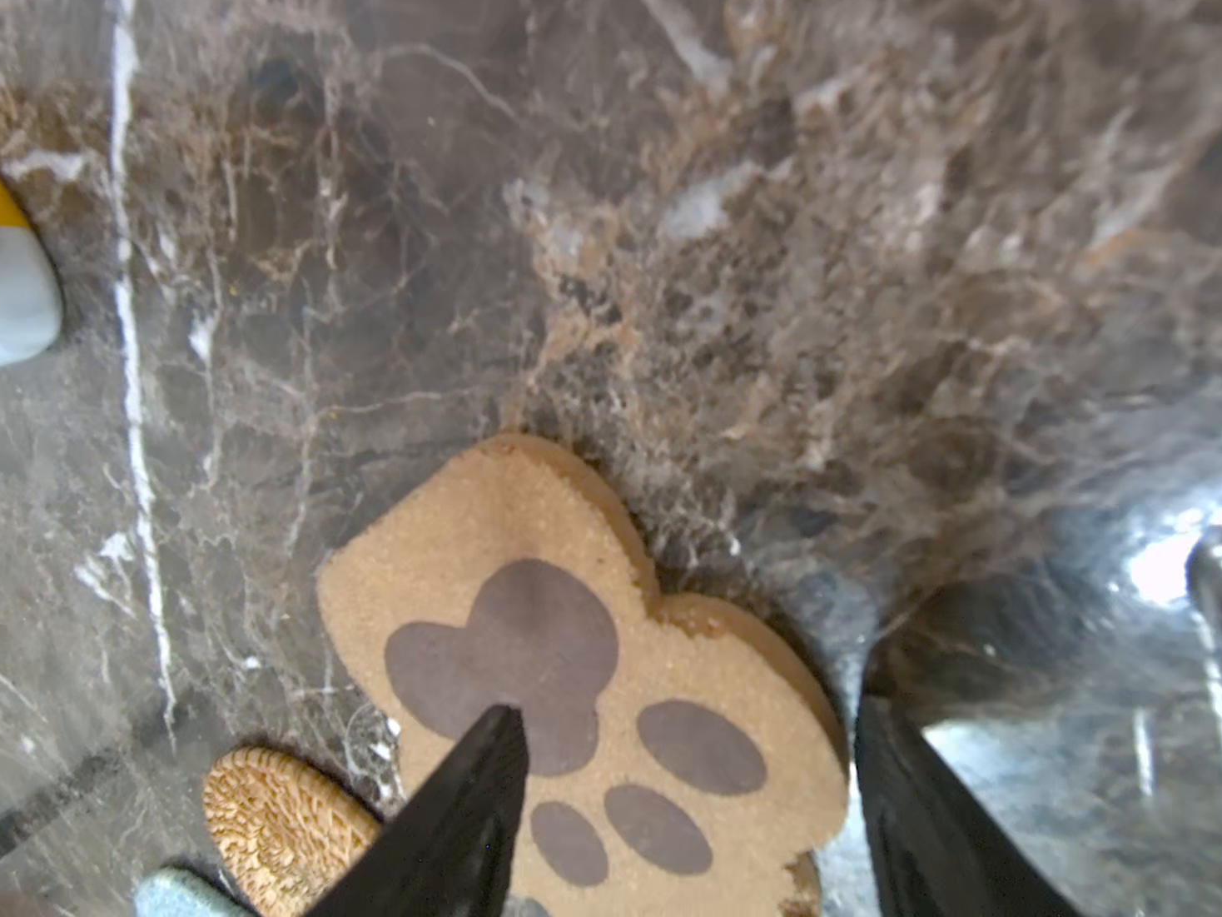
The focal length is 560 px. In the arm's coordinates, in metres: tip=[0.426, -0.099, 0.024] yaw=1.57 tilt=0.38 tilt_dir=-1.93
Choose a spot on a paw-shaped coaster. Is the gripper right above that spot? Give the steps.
Paw-shaped coaster: at (489, 599)
Where the gripper would land: (705, 705)
Error right in the picture ≈ -0.044 m
Error up in the picture ≈ 0.010 m
Picture right, in the arm's axes = (cos(yaw), sin(yaw)) = (cos(1.57), sin(1.57)) = (0.001, 1.000)
Picture up, in the arm's axes = (-sin(yaw), cos(yaw)) = (-1.000, 0.001)
Move = error right × picture right + error up × picture up = -0.044 × (0.001, 1.000) + 0.010 × (-1.000, 0.001) = (-0.010, -0.044) m
Target = tip + move = (0.426, -0.099) + (-0.010, -0.044) = (0.416, -0.143) m
Length of the move = √((-0.010)² + (-0.044)²) = 0.045 m
Lined up (within 0.02 m)? 0.045 ≥ 0.02, so no
